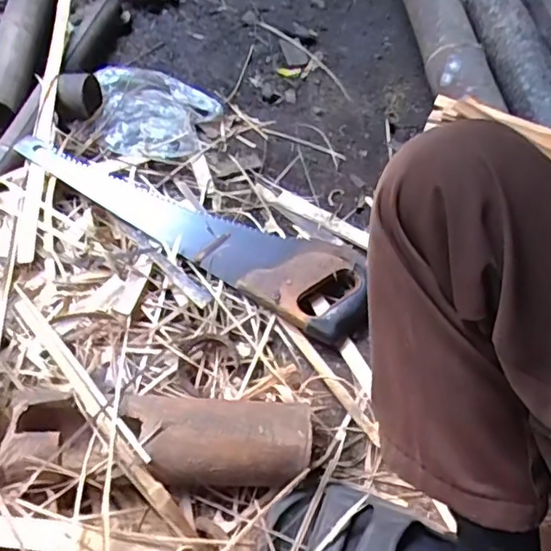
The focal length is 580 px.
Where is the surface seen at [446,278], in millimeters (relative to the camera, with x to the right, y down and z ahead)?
(110, 2, 368)

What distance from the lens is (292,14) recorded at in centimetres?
110.8

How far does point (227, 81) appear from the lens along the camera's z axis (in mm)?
981

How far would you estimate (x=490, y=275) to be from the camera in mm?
346

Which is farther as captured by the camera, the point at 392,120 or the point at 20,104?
the point at 392,120

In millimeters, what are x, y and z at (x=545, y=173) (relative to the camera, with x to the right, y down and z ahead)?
(175, -66, 366)

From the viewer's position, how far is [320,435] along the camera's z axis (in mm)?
666

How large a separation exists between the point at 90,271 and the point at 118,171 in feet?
0.574

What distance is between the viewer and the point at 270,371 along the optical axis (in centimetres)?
67.1

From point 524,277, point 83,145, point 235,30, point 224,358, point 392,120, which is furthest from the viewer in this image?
point 235,30

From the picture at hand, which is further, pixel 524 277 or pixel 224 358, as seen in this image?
pixel 224 358

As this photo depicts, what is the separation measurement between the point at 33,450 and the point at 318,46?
829 mm

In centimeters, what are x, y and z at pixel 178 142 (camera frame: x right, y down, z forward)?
(-14.7, -20.1, 87.5)

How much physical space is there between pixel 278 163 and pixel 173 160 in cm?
15.7

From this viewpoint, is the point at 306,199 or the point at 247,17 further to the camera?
the point at 247,17

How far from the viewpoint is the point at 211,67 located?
993mm

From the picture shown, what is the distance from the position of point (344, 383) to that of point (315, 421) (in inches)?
2.22

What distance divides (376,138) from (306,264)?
30.2 cm

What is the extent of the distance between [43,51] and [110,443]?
0.643 metres

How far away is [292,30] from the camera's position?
107.0cm

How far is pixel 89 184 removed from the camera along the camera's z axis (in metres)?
0.767

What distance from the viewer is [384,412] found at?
490mm

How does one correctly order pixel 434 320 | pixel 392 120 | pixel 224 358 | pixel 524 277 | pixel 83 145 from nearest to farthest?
pixel 524 277 → pixel 434 320 → pixel 224 358 → pixel 83 145 → pixel 392 120
